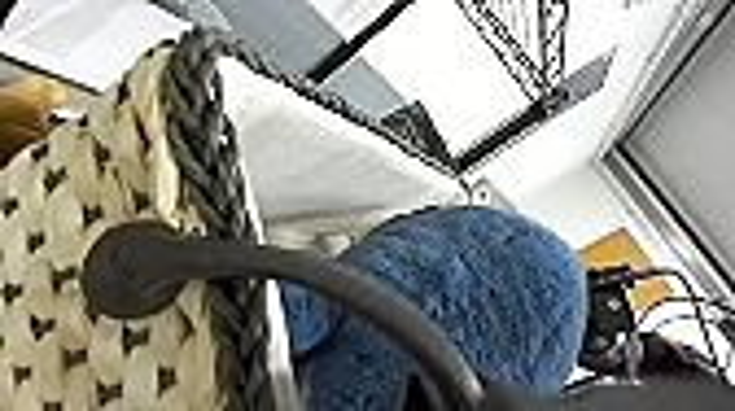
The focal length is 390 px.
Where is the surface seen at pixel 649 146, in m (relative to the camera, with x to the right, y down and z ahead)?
(2.525, -0.616, 3.424)

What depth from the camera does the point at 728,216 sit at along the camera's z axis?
2851mm

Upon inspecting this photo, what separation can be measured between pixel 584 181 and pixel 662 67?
1948 mm

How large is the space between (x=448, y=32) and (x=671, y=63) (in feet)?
5.881

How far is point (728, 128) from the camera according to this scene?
234.8 centimetres

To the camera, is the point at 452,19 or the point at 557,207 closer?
the point at 452,19

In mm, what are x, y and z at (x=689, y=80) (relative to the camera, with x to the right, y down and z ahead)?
(2063, -858, 2458)

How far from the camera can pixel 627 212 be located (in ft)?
12.140

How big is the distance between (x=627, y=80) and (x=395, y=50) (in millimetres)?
1784

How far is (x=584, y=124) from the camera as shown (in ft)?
8.176

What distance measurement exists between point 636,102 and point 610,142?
32.75 inches

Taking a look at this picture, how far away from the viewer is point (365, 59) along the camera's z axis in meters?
0.912

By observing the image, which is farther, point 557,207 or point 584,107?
point 557,207

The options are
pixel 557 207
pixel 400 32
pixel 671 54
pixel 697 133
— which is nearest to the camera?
pixel 400 32

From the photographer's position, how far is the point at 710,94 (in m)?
2.329

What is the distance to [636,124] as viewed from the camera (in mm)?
3413

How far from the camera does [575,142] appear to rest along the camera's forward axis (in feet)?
9.291

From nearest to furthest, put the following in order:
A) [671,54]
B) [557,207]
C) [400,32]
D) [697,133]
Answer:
[400,32], [671,54], [697,133], [557,207]

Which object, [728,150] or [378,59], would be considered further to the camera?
[728,150]

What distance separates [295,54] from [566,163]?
3294mm

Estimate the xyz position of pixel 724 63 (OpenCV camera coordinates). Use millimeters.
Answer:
(1959, -831, 2108)

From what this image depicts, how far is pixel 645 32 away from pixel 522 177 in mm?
1616

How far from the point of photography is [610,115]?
103.38 inches
